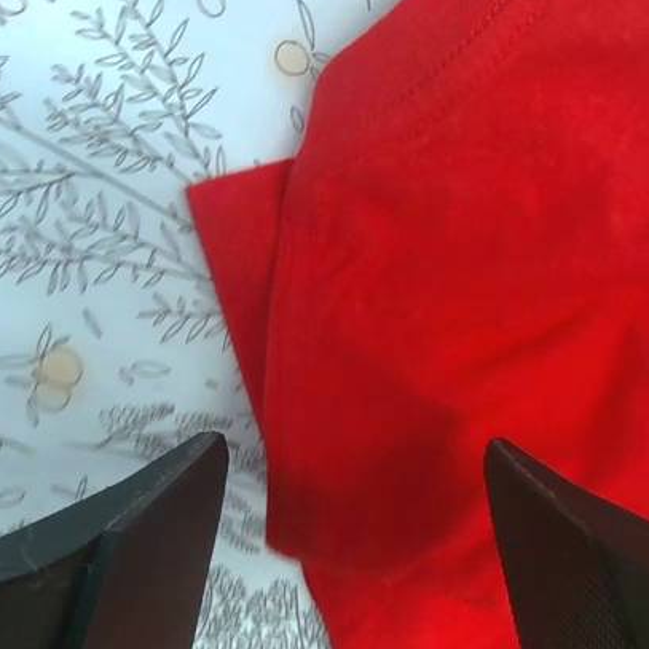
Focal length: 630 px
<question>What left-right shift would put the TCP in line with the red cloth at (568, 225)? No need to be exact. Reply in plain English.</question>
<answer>Maybe 56 mm to the right.</answer>
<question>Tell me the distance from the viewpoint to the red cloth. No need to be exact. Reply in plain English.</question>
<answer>Maybe 162 mm.</answer>
